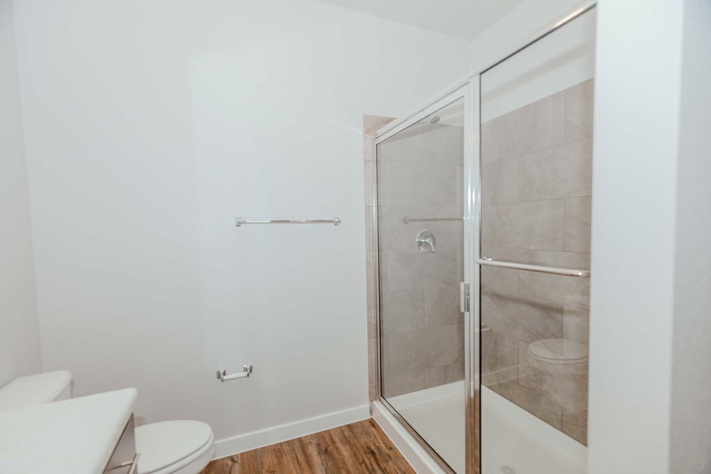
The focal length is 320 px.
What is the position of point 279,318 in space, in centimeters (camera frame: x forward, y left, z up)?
(187, 44, -47)

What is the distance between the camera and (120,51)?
5.09 feet

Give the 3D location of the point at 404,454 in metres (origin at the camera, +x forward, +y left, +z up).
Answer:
(1.73, -0.27, -1.17)

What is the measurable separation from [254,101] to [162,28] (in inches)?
20.9

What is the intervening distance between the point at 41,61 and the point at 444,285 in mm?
2115

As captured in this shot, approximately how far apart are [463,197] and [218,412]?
5.56 feet

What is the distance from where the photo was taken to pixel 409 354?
1.89 m

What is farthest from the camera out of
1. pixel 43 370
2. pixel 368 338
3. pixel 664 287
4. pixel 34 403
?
pixel 368 338

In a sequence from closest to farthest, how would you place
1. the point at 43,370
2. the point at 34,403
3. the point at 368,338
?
1. the point at 34,403
2. the point at 43,370
3. the point at 368,338

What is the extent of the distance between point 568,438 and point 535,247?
70 cm

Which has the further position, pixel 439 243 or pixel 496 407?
pixel 439 243

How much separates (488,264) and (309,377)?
1295 millimetres

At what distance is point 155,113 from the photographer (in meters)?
1.62

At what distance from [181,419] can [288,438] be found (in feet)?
2.05

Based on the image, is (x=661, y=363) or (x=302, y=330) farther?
(x=302, y=330)

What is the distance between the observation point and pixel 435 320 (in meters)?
1.68

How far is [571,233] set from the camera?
117 centimetres

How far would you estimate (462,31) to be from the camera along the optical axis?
226 centimetres

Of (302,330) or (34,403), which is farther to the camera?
(302,330)

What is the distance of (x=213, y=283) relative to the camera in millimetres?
1729

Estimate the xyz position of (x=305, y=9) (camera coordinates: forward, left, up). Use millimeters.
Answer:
(1894, 294, 1337)

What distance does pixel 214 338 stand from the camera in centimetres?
173

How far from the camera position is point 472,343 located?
52.9 inches
